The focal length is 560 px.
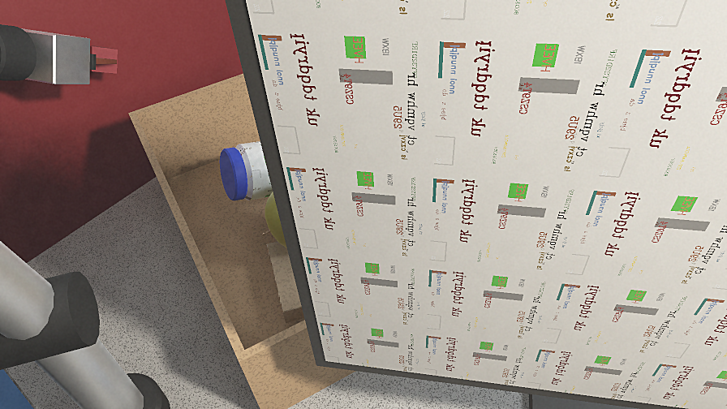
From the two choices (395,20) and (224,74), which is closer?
(395,20)

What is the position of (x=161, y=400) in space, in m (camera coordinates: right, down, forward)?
(-0.194, 0.189, 0.542)

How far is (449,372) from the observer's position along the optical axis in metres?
0.420

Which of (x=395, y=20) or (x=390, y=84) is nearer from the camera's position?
(x=395, y=20)

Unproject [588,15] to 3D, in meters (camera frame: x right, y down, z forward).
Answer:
(0.082, -0.069, 0.204)

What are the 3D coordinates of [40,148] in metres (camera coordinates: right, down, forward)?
(-0.473, -0.083, 0.825)

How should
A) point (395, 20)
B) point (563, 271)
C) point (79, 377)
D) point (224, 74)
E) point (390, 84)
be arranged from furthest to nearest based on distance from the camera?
point (224, 74), point (79, 377), point (563, 271), point (390, 84), point (395, 20)

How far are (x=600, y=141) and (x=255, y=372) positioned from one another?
14.18 inches

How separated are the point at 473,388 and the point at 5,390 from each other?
135.8 centimetres

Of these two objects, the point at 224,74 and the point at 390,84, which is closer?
the point at 390,84

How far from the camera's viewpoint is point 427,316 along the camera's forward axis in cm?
36.9

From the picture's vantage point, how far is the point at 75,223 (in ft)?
3.044

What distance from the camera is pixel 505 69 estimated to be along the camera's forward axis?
22.6cm

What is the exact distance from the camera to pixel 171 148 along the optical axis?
2.522 feet

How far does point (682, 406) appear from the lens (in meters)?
0.398

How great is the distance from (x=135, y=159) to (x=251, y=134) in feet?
0.880

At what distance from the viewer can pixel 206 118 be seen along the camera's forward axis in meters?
0.766

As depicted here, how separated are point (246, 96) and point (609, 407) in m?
0.576

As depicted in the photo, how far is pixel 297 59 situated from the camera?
239mm

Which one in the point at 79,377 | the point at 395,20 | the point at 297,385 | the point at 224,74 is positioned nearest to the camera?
the point at 395,20

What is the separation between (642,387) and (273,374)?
0.299 metres

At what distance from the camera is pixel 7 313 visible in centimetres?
36.0

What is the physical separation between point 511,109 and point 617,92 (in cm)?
4.1
